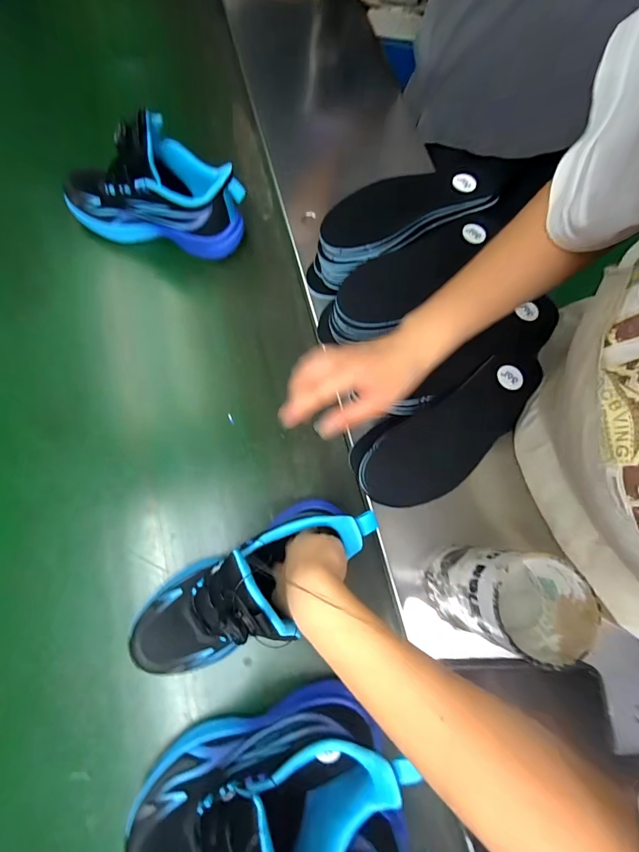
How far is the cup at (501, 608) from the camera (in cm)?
33.2
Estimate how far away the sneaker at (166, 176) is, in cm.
47.4
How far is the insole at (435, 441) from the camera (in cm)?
38.0
